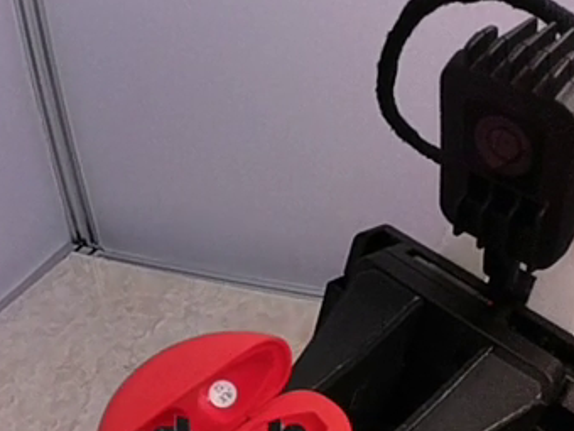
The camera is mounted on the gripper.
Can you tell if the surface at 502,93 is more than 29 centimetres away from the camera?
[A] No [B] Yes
A
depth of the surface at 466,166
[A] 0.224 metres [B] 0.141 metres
B
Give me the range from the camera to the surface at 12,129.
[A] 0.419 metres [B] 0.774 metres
B
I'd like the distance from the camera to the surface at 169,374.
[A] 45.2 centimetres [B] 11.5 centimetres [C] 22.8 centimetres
B
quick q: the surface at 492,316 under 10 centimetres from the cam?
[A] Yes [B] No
B
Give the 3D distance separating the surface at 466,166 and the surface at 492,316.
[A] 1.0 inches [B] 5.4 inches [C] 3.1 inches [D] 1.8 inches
D
